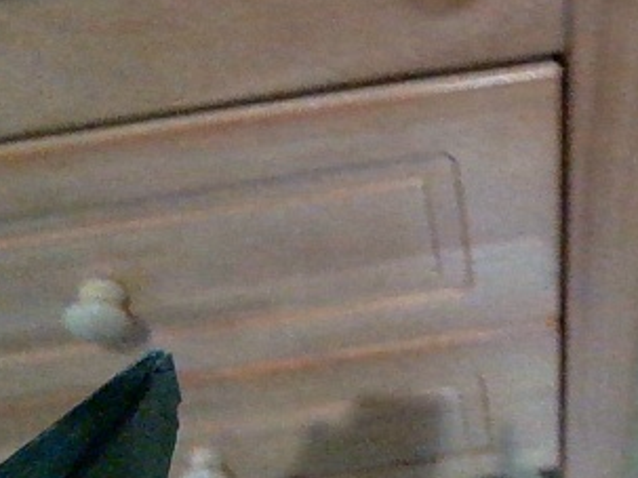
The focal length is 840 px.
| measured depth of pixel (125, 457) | 92mm. |
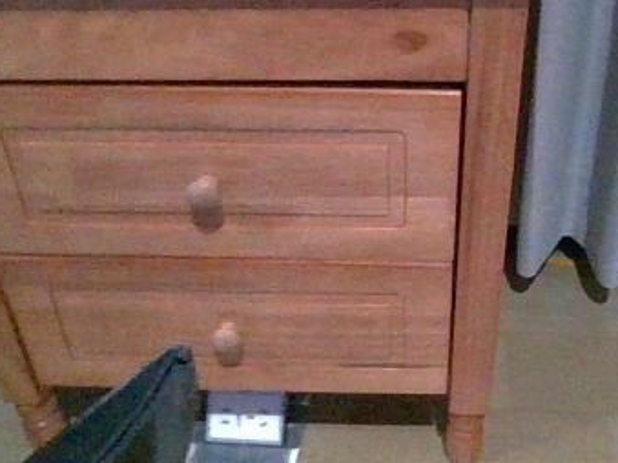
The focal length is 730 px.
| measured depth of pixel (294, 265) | 605mm. |
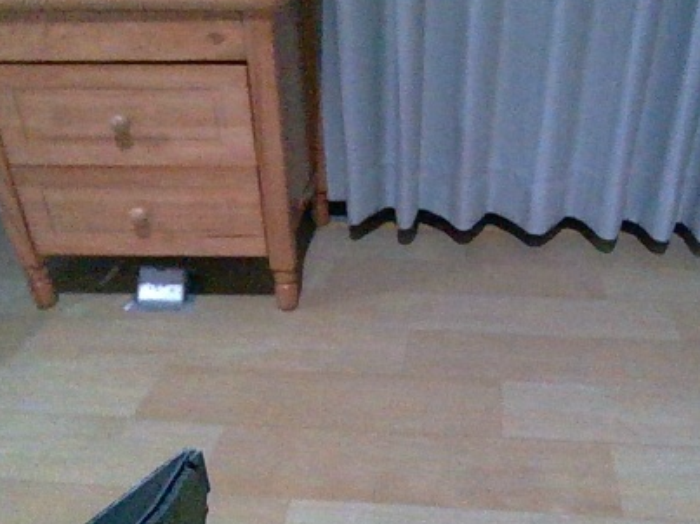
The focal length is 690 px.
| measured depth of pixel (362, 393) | 983mm. |
